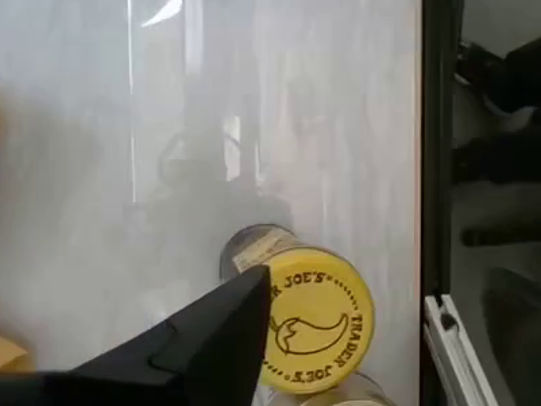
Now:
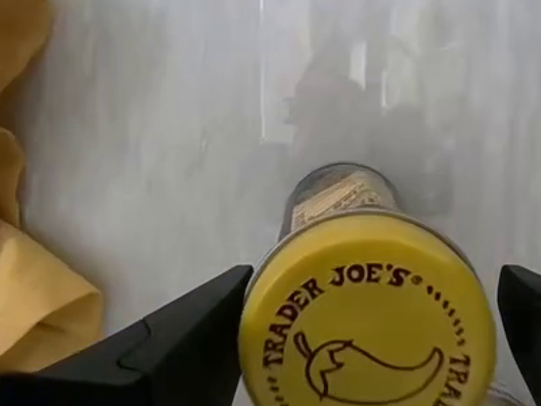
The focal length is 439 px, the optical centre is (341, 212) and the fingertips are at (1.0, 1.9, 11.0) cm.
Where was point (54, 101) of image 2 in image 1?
out of view
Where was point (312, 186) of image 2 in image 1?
[242, 242]
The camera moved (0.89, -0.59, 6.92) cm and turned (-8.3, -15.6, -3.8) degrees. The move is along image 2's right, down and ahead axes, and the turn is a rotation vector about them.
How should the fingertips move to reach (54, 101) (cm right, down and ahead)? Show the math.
Same point in image 1: out of view, so can't triangulate
Depth ≈ 17.0 cm
Right of the camera ≈ -11.3 cm
Down from the camera ≈ -4.3 cm
Offset = (right, down, depth) - fingertips = (-11.3, -4.3, 17.0) - (1.0, 1.9, 11.0) = (-12.3, -6.2, 6.0) cm
Between the fingers? no
